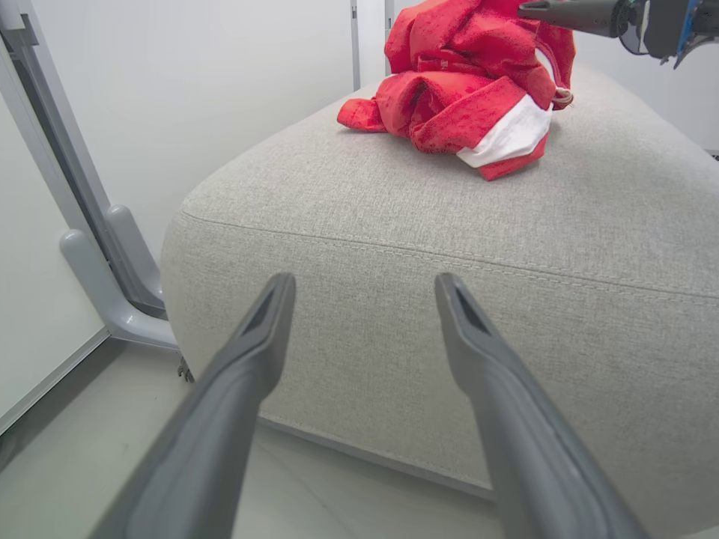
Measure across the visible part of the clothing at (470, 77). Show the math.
Physical size: about 16.4 cm
Edge pixels: (386, 45), (553, 109)
Size in the image = sqrt((553 - 386)^2 + (109 - 45)^2) = 179 px
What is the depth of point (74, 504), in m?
0.431
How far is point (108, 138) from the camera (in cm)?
54.0
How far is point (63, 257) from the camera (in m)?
0.503
